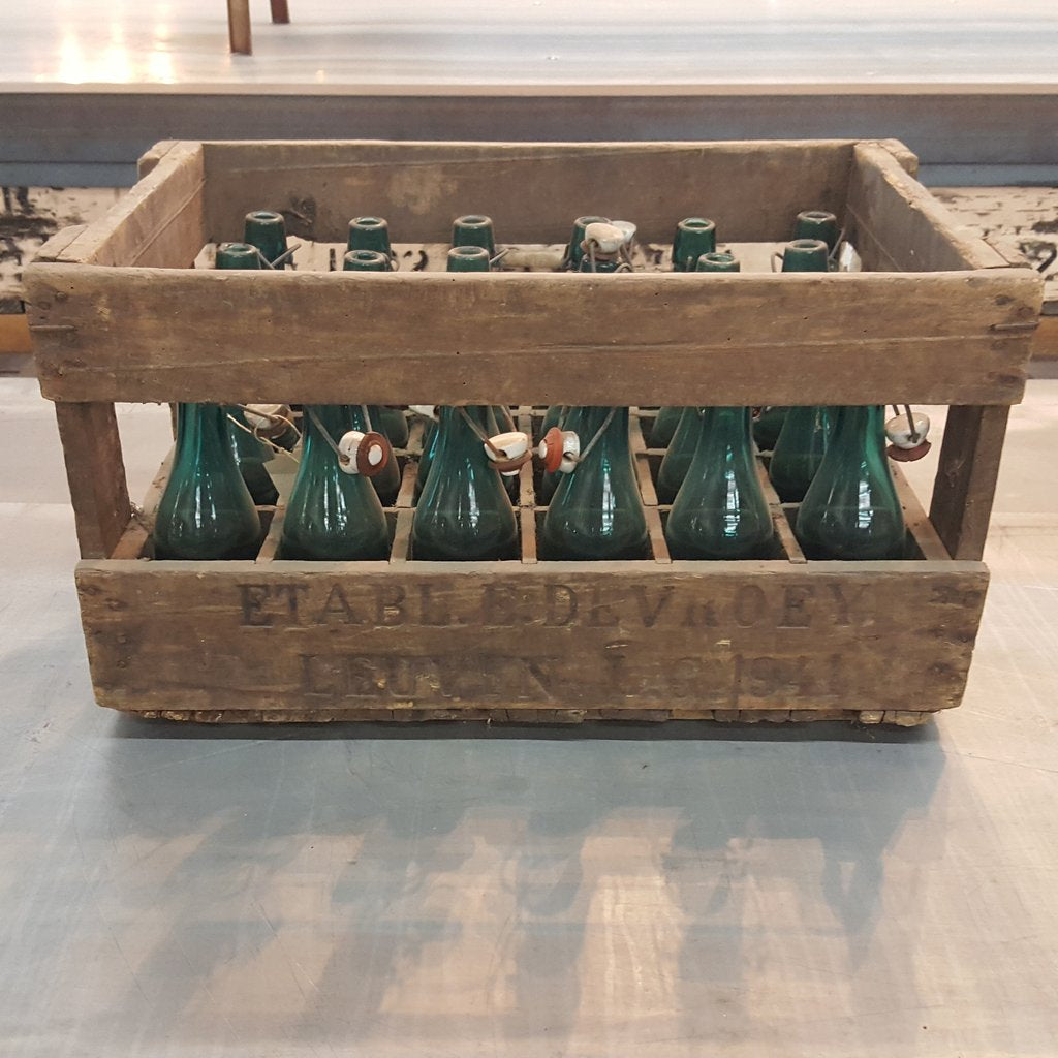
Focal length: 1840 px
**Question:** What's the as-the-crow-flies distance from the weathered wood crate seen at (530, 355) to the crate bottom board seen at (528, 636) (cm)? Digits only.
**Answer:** 15.2

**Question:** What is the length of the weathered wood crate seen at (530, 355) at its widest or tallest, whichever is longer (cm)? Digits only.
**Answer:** 49.2

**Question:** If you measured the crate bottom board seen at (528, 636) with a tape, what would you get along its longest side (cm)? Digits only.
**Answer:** 46.4

